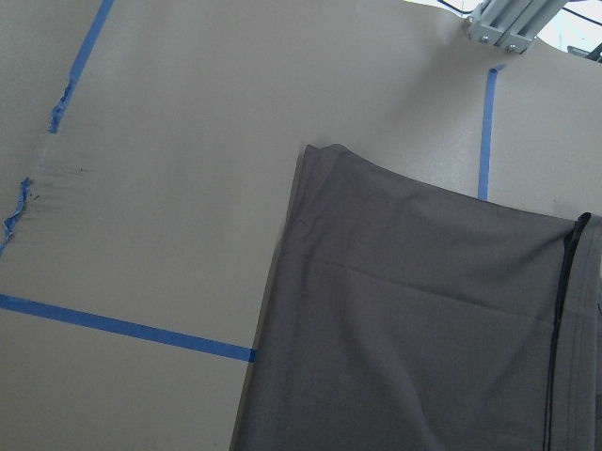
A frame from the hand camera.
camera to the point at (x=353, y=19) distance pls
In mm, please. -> 467
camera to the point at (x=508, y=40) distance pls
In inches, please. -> 18.5
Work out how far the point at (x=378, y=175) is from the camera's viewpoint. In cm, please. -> 41.6
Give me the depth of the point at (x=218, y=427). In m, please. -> 0.330
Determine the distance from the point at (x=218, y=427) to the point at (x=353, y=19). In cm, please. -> 41.5
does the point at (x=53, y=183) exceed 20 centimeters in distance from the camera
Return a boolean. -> True
